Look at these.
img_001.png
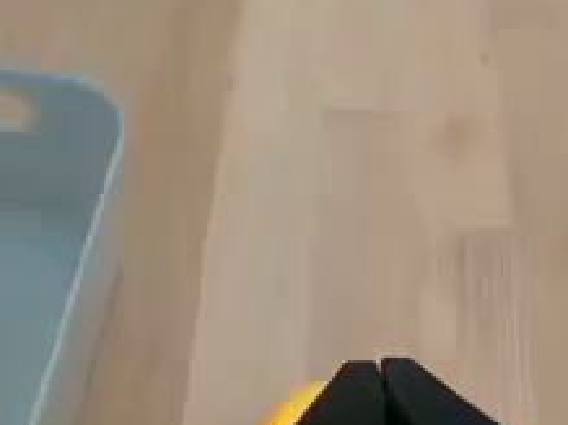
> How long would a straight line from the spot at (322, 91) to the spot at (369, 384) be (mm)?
Looks like 363 mm.
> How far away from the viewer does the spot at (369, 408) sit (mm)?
About 85 mm.
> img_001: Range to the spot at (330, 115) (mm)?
Roughly 435 mm.
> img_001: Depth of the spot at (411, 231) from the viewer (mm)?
The camera is 394 mm from the spot at (411, 231).
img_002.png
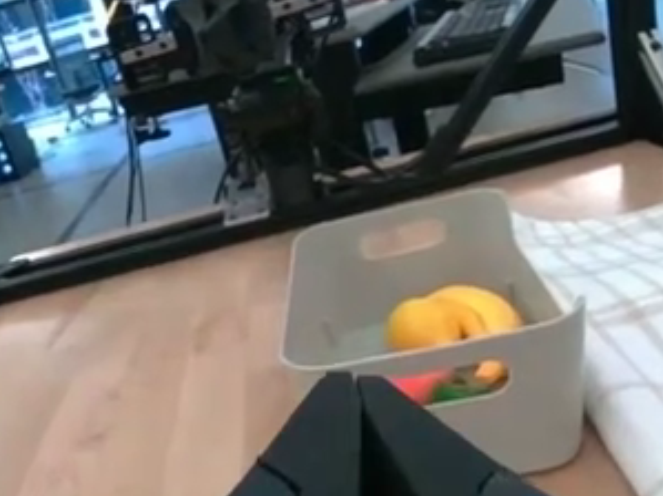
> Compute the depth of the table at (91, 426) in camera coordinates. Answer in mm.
463 mm from the camera.
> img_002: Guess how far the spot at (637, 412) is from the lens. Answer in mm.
Approximately 326 mm.
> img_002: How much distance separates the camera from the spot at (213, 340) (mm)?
Somewhere near 545 mm.
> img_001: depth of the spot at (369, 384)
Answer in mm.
About 92 mm.
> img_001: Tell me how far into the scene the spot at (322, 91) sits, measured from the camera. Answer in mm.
Maybe 445 mm.
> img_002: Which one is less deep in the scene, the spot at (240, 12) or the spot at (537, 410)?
The spot at (537, 410).
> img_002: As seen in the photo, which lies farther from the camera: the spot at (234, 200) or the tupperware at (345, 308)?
The spot at (234, 200) is deeper.
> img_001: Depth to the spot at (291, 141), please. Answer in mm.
421 mm or so.
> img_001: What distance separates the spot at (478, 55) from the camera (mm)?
475 mm, roughly.
